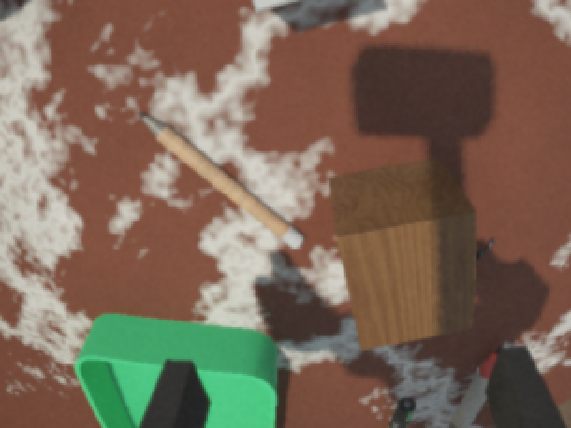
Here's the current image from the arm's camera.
Find which of the surface at (131, 234) and the battery at (401, 419) lies farther from the camera.
the battery at (401, 419)
Give the depth of the tray at (233, 399) relative to the camera.
around 28 centimeters
Between the surface at (530, 124) and the marker at (472, 399), which is nearer the lens?
the surface at (530, 124)
What depth would a depth sensor at the camera report for the surface at (322, 356)?
around 25 centimeters
What's the depth to the block at (405, 251)?
around 15 centimeters
Camera distance of the pen at (223, 182)?
around 19 centimeters
